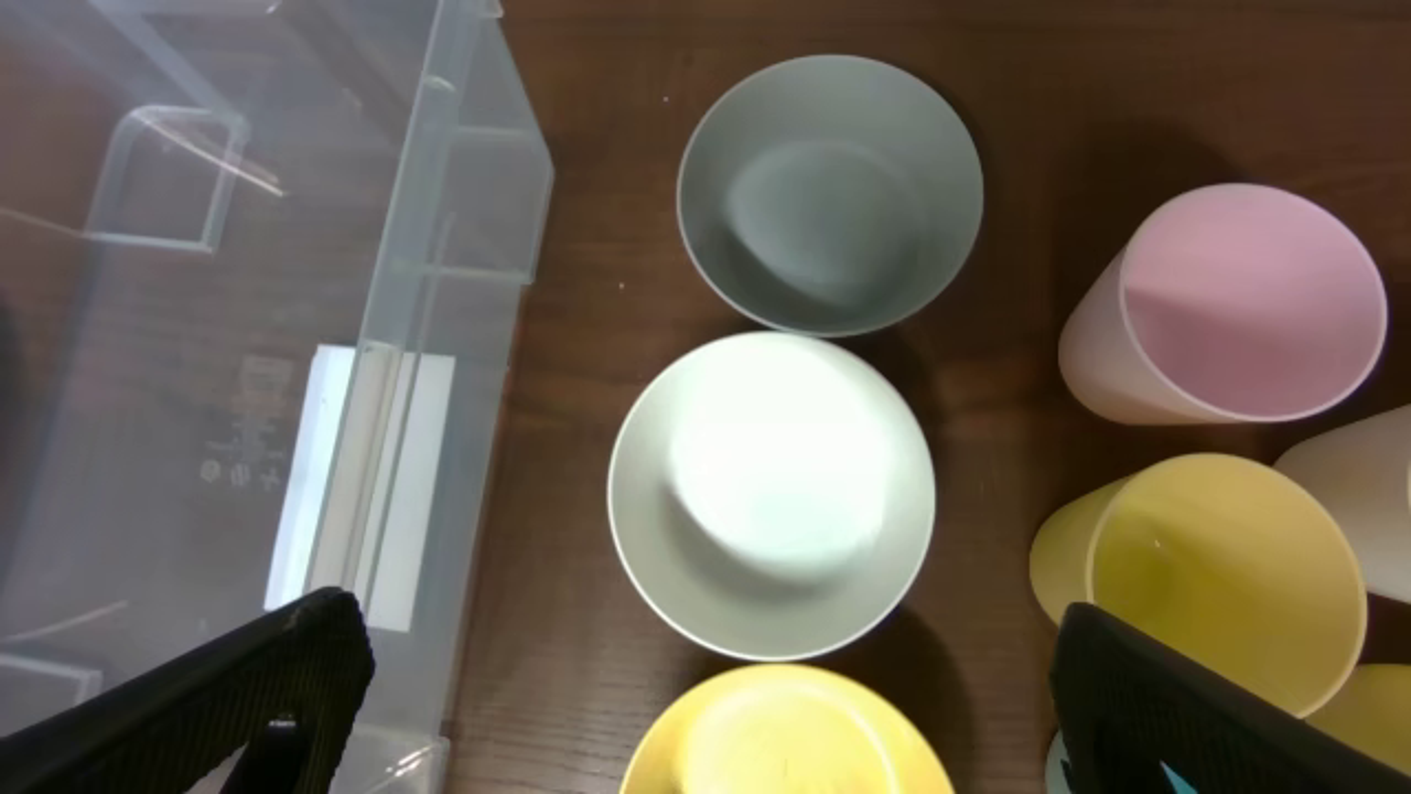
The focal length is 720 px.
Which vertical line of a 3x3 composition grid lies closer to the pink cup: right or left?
right

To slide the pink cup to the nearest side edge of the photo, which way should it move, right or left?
right

